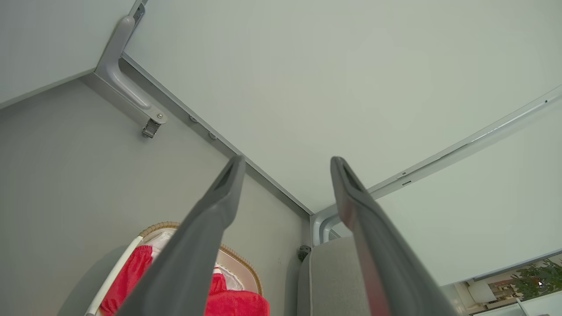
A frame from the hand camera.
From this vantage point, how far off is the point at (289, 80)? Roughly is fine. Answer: Roughly 65 cm from the viewpoint.
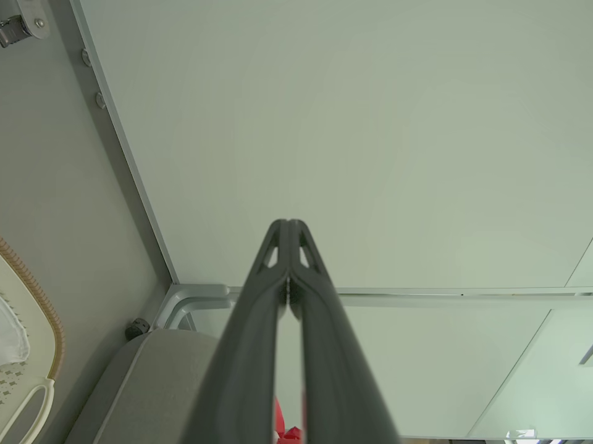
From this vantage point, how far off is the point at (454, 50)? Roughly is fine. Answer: Roughly 54 cm from the viewpoint.
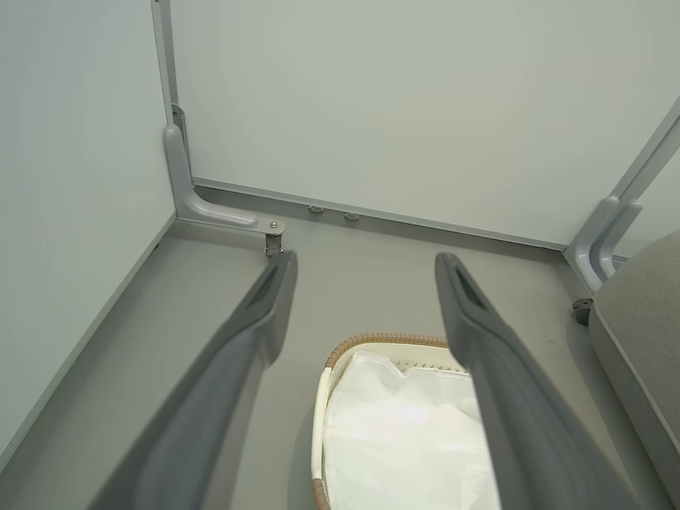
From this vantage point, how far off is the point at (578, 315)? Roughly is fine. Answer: Roughly 76 cm from the viewpoint.
